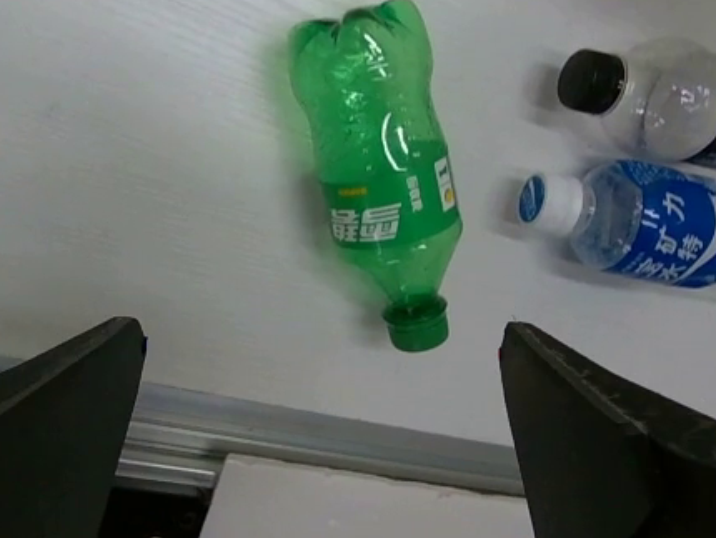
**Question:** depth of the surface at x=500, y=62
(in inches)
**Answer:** 13 in.

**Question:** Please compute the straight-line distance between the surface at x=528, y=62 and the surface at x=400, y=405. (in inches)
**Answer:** 8 in.

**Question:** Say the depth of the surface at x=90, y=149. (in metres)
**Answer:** 0.28 m.

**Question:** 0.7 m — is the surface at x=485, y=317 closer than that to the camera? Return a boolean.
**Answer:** True

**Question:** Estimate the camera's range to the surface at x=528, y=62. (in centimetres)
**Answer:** 34 cm.

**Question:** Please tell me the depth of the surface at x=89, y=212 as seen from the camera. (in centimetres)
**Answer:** 29 cm.

